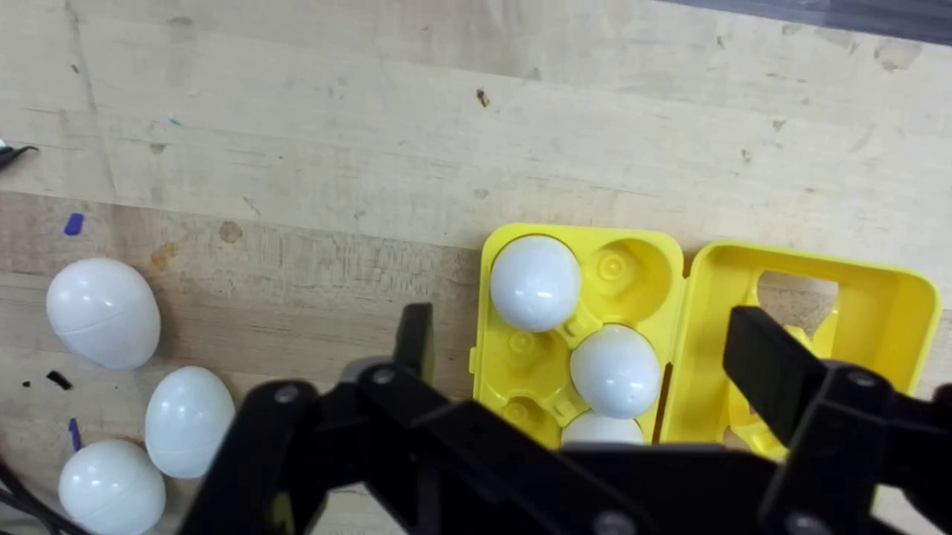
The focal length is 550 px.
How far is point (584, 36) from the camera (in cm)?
27.0
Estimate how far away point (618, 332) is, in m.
0.283
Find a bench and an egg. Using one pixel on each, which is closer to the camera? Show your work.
Bench: at (312, 111), depth: about 27.9 cm
Egg: at (535, 283), depth: about 25.2 cm
Depths: 25.2 < 27.9
Closer to the camera: egg
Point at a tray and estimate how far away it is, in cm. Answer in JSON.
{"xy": [632, 287], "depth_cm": 30.3}
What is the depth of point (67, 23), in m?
0.265
